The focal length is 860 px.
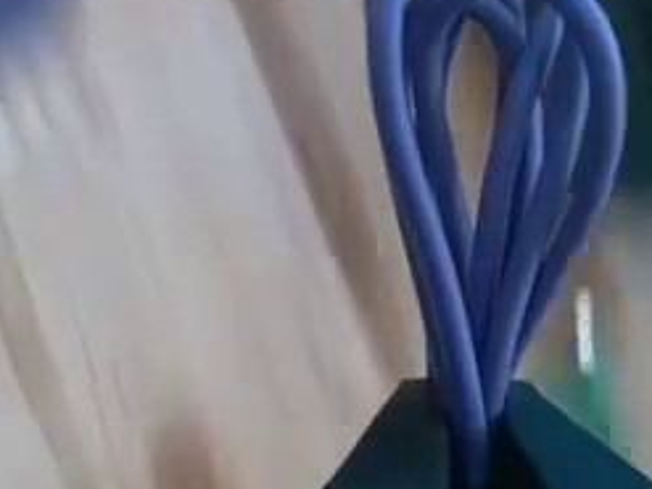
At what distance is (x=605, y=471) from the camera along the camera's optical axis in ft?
0.25

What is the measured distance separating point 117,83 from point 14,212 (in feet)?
0.17

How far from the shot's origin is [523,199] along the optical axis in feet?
0.30

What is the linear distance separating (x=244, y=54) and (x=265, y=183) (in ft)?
0.15

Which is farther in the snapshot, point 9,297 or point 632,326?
point 632,326

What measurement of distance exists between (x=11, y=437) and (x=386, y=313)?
4.57 inches

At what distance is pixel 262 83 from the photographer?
0.943 feet

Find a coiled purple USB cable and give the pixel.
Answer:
(497, 83)

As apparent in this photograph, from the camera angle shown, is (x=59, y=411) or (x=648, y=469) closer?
(x=59, y=411)

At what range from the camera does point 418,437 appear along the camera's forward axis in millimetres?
85

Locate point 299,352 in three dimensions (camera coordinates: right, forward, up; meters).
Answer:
(-0.008, 0.266, -0.034)

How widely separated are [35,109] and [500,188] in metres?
0.21

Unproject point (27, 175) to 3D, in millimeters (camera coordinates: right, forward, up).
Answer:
(-89, 266, 21)

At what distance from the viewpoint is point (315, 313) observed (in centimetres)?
27.1

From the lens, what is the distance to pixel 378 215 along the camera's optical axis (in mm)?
283

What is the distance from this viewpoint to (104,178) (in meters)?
0.27

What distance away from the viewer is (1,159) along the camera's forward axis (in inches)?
10.45

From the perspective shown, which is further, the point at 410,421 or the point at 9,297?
the point at 9,297
